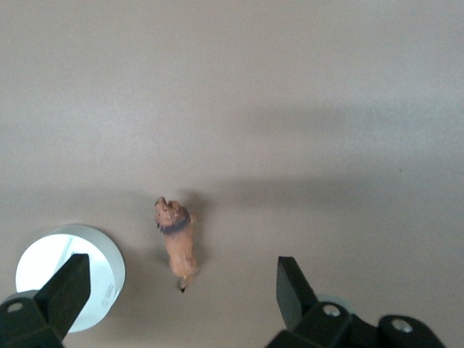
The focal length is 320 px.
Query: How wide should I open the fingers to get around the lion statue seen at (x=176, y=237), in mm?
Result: 31
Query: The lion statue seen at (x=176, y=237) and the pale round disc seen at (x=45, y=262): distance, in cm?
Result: 16.1
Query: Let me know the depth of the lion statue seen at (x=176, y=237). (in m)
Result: 0.322
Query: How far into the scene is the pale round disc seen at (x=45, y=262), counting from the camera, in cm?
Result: 35.9
